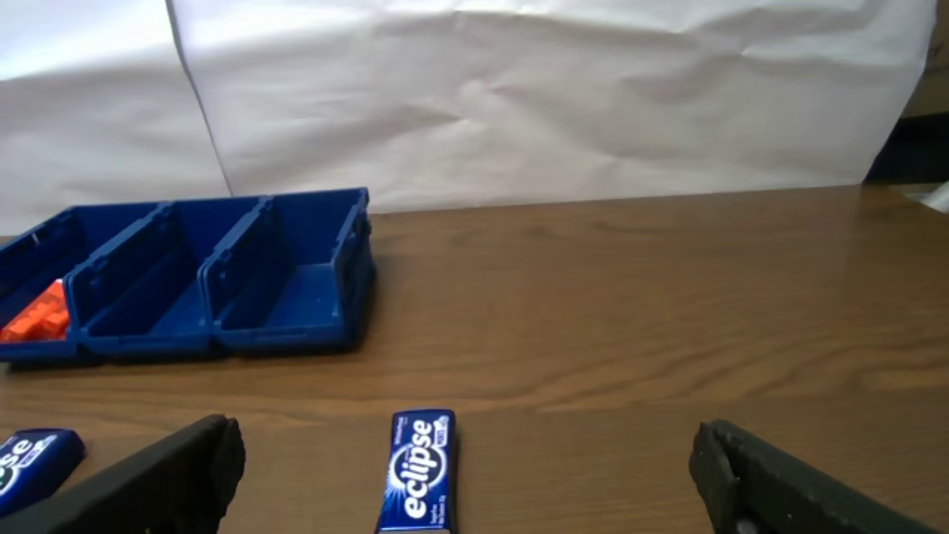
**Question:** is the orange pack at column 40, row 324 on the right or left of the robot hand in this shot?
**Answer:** Left.

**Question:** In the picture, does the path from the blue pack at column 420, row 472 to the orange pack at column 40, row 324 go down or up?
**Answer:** Up.

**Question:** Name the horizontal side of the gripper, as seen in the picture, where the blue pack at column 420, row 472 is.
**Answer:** Left.

